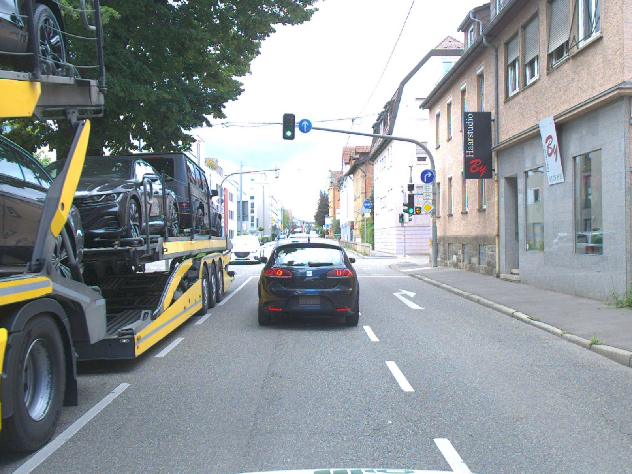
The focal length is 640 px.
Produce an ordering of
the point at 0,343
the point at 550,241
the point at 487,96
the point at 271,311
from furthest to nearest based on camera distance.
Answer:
the point at 487,96
the point at 550,241
the point at 271,311
the point at 0,343

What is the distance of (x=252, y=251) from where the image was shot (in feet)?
108

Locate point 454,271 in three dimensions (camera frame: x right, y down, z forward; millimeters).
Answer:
(5088, 1205, 23256)

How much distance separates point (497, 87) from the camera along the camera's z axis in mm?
19624

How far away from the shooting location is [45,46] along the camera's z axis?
19.2 ft

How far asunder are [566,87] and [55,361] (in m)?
12.9

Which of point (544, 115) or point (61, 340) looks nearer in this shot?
point (61, 340)

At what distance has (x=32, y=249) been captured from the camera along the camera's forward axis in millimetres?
4890

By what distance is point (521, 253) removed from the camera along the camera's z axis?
17721mm

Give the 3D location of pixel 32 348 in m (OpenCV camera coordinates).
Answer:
(-2.04, 0.76, 4.63)

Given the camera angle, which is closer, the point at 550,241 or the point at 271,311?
the point at 271,311

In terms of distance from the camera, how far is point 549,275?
51.8ft

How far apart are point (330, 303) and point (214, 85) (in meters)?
11.6

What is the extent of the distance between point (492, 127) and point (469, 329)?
11200 mm

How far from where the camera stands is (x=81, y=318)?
5778 millimetres

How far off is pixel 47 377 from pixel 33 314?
0.53 metres

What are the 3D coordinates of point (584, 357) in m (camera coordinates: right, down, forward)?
(3.53, 1.51, 8.31)

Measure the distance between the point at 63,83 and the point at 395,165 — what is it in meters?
38.4

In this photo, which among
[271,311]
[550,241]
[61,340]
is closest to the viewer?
[61,340]

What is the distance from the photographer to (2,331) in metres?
4.23

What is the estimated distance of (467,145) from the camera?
1992 centimetres

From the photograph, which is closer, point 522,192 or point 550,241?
point 550,241

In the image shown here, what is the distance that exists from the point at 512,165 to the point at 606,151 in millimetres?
5685
